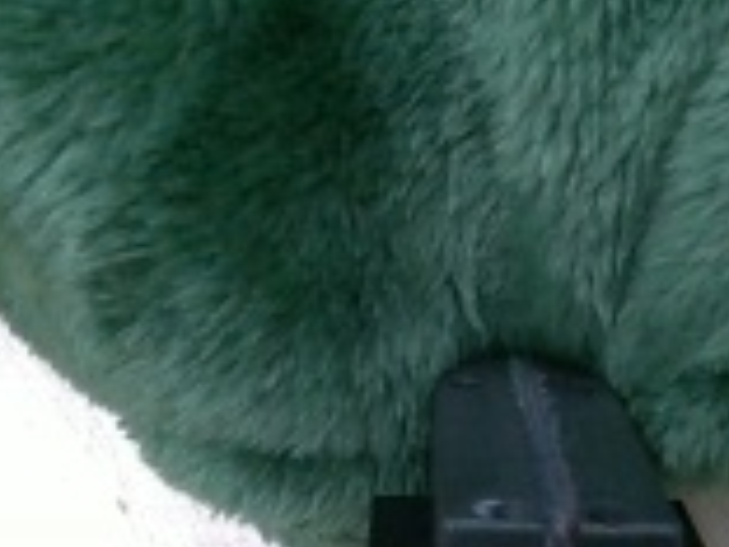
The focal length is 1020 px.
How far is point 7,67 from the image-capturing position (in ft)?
0.230

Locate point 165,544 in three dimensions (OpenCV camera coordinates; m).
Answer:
(-0.023, 0.032, 0.117)

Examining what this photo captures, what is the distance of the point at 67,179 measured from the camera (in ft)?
0.239

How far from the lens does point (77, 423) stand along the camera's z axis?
12.7 centimetres

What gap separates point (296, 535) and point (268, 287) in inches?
1.34

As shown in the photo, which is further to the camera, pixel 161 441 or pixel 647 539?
pixel 161 441

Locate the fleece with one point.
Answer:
(595,105)

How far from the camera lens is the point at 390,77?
7.5cm

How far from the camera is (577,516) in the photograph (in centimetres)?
7.0

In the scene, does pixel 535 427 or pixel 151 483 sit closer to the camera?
pixel 535 427

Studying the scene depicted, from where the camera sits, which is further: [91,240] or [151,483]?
[151,483]

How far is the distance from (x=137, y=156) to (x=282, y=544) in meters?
0.052

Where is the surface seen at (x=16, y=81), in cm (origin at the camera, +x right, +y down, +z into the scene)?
(-2.3, -1.3, 7.1)

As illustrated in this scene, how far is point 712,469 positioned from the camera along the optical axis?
0.268ft

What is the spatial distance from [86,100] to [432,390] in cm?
3.6

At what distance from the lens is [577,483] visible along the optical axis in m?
0.073

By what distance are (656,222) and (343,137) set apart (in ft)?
0.077

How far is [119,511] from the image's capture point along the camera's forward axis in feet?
0.394
